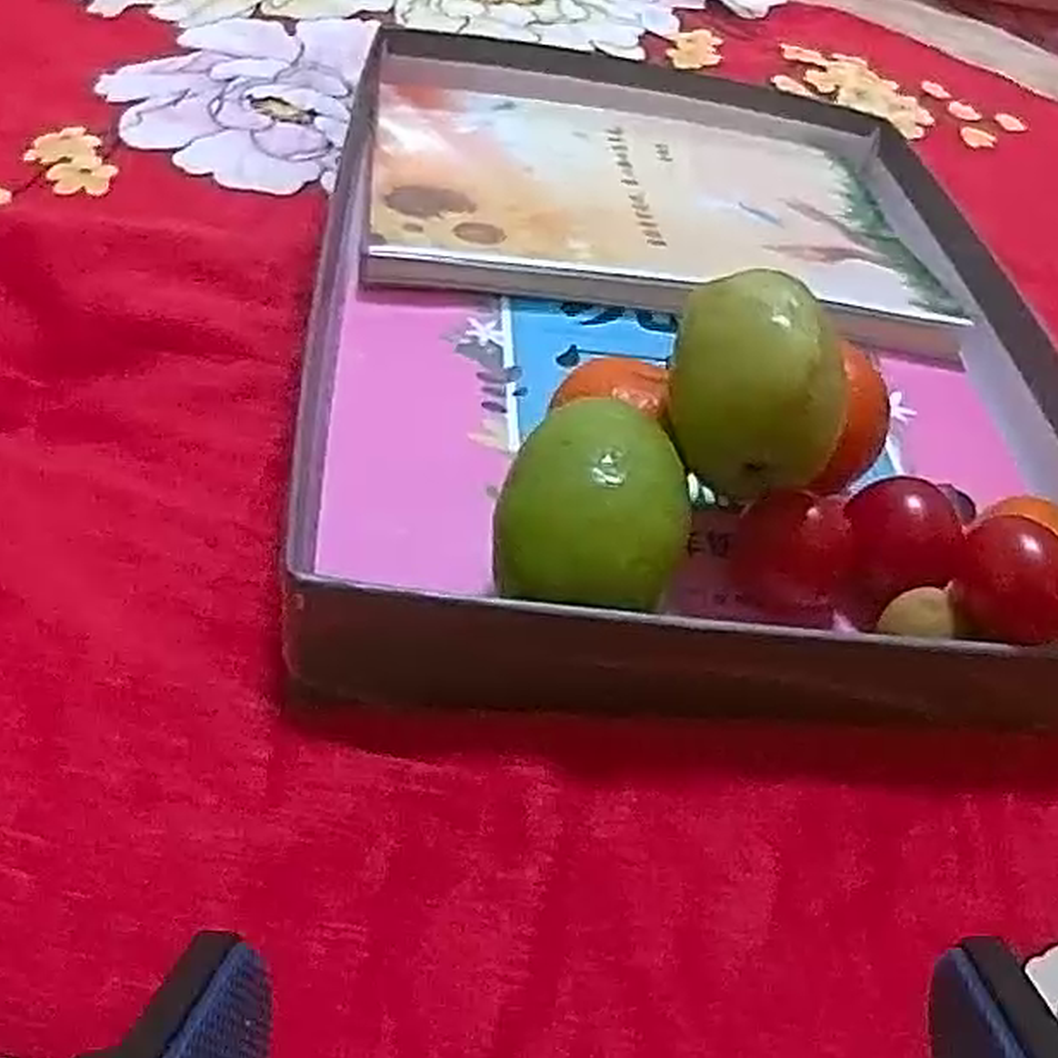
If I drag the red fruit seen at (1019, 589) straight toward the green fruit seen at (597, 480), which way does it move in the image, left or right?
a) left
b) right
a
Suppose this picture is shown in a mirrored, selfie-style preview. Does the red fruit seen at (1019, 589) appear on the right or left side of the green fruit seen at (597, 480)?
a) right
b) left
b
